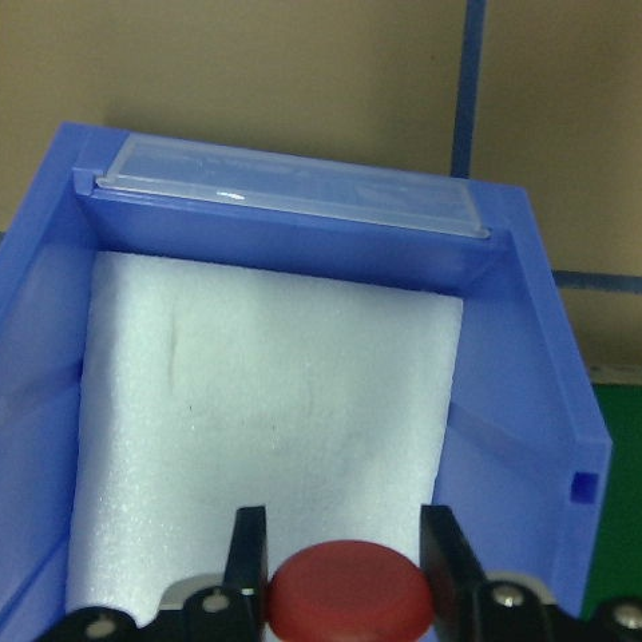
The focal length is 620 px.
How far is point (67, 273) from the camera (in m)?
0.247
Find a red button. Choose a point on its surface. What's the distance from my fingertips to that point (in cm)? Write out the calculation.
Where the fingertips would meet: pixel (342, 545), depth ~ 16.0 cm
Red button: pixel (341, 591), depth ~ 13.5 cm
Ahead = object depth - fingertip depth = 13.5 - 16.0 = -2.5 cm
Right of the fingertips ~ -0.2 cm
Down from the fingertips ~ 0.1 cm
Straight-line distance = sqrt(ahead**2 + right**2 + down**2) = sqrt((-2.5)**2 + (-0.2)**2 + 0.1**2) = 2.5 cm
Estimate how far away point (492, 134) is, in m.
0.322
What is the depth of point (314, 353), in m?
0.288
